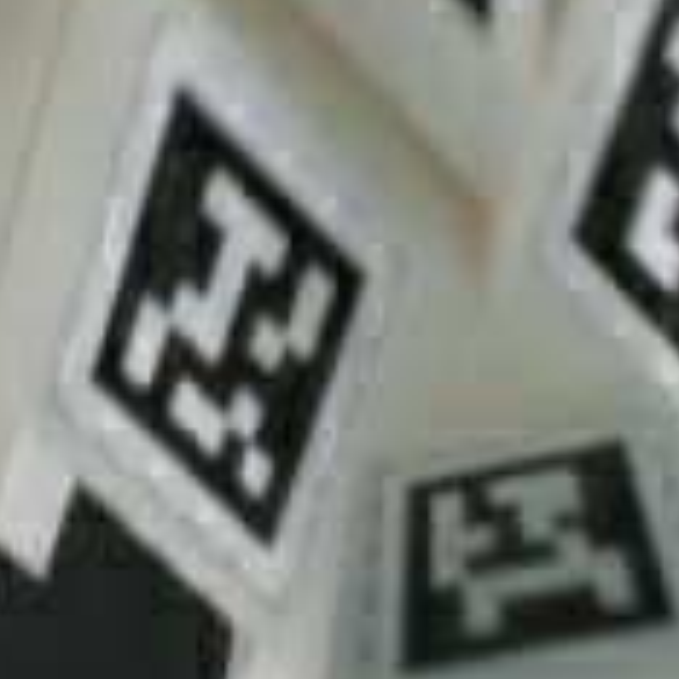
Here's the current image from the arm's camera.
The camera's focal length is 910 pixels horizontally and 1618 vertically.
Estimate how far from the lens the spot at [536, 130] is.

Somewhere near 9.2 centimetres.

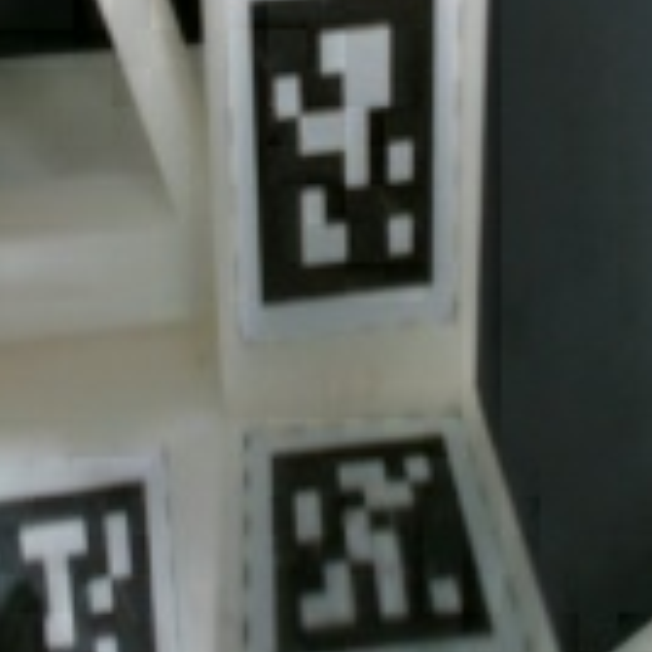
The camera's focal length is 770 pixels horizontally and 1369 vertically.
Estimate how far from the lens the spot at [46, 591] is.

Somewhere near 9.7 centimetres.

